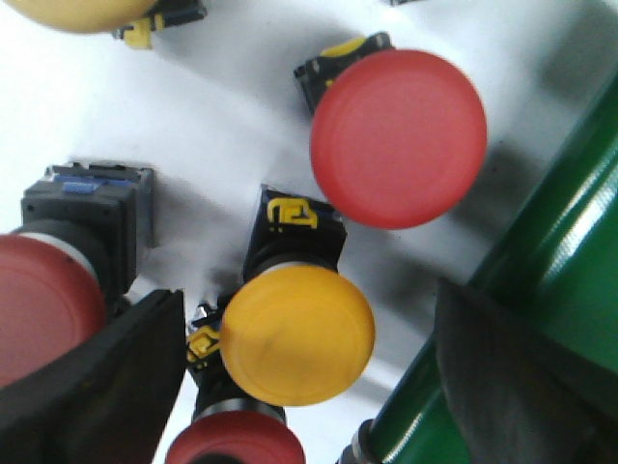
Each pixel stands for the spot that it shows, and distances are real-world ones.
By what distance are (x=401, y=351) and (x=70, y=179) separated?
0.148 metres

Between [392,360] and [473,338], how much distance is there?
116 millimetres

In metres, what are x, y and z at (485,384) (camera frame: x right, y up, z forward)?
(0.035, -0.034, 0.094)

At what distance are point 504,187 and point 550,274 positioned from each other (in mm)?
73

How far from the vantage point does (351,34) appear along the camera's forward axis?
164 mm

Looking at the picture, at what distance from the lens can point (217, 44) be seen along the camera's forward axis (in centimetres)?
16.2

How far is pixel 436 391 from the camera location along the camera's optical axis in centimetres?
13.4

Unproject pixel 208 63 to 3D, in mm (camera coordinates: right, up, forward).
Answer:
(-35, 51, 163)

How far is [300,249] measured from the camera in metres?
0.154

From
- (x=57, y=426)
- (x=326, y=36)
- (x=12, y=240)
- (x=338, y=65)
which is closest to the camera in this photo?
(x=57, y=426)

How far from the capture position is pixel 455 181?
0.104 m

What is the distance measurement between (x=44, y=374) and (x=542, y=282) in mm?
111

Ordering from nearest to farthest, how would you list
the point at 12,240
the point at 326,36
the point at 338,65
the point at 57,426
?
the point at 57,426, the point at 12,240, the point at 338,65, the point at 326,36

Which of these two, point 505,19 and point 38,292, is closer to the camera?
point 38,292

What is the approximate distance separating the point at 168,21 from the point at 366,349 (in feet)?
0.343

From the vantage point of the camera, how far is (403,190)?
0.104 m

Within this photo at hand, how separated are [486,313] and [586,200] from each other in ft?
0.143

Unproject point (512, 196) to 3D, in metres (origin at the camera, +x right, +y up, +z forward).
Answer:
(0.080, 0.006, 0.189)

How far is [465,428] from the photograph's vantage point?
0.101 meters

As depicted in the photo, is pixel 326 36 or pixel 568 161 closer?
pixel 568 161

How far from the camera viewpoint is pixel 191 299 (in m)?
0.192

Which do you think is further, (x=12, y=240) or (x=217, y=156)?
(x=217, y=156)

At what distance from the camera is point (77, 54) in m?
0.159
